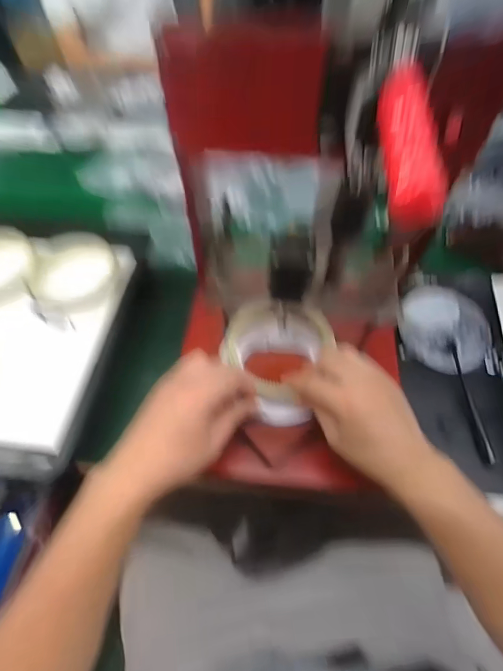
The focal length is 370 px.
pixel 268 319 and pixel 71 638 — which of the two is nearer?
pixel 71 638

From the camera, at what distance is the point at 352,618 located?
1.953 ft

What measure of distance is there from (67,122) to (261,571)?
1.139m

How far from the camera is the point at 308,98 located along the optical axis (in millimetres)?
271

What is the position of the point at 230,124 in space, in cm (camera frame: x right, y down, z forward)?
(-1.7, -16.5, 29.3)

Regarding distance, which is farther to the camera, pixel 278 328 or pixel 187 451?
pixel 278 328

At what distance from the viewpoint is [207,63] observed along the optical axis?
26.3 cm

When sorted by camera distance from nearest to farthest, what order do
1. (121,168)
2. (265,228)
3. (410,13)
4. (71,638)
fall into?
1. (410,13)
2. (71,638)
3. (265,228)
4. (121,168)

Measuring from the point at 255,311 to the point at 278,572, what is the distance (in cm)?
66.0

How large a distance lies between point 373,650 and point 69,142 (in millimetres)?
1166

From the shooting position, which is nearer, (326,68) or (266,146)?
(326,68)

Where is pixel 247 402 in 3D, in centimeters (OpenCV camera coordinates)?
(-0.4, 6.8, 36.5)

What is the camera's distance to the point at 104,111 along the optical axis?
0.893m

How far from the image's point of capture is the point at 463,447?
1.543 ft

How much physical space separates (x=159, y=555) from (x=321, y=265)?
552 millimetres

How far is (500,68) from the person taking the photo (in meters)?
0.249

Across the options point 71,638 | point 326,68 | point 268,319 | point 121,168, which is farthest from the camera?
point 121,168

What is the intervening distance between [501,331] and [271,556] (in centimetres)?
65.9

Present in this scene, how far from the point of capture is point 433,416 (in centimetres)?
49.5

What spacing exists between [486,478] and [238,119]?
486 mm

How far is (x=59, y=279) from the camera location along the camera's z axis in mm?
527

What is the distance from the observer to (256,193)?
0.713 metres

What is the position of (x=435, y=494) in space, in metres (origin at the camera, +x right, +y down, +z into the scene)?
(0.154, 0.134, 0.305)
